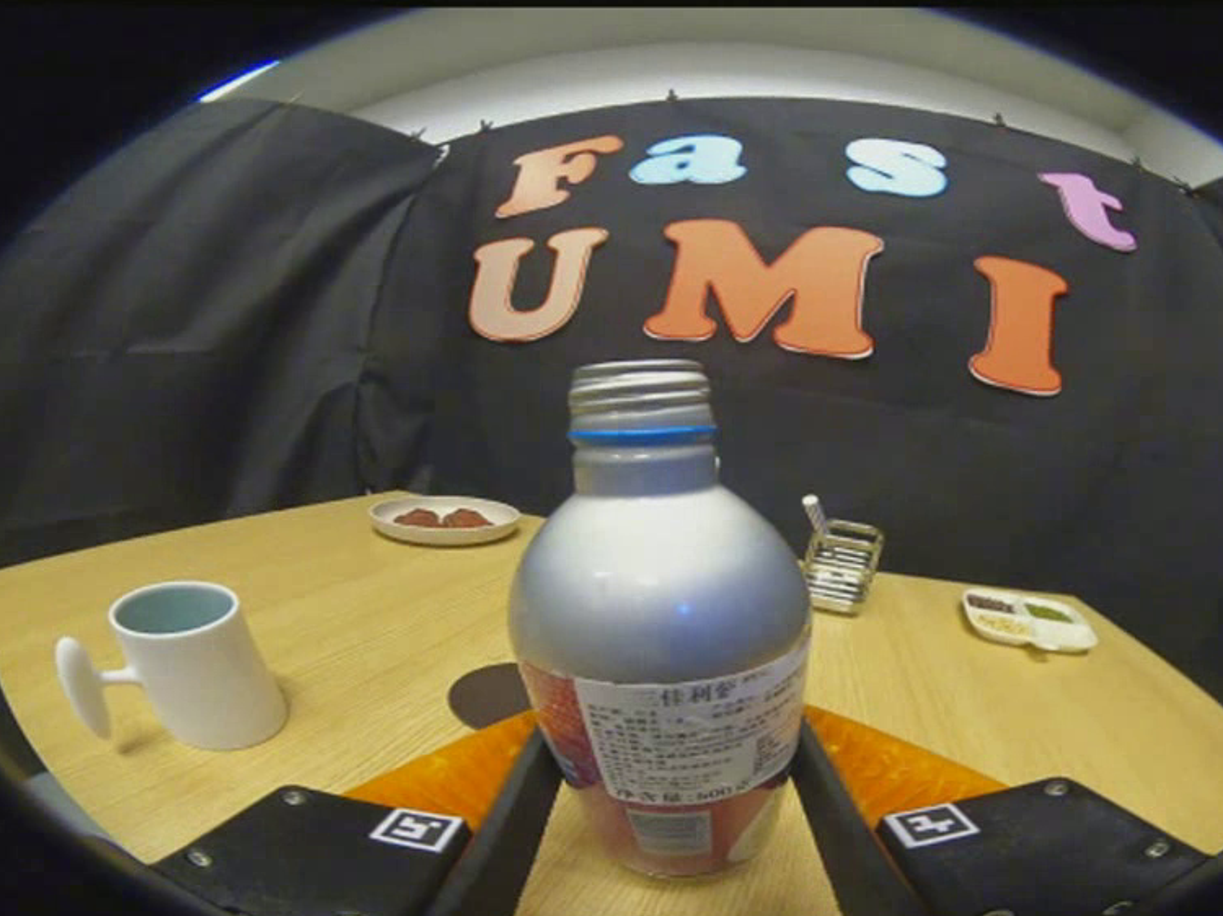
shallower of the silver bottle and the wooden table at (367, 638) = The silver bottle.
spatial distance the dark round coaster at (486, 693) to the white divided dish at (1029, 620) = 557 millimeters.
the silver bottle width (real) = 61 millimeters.
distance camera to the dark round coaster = 327 millimeters.
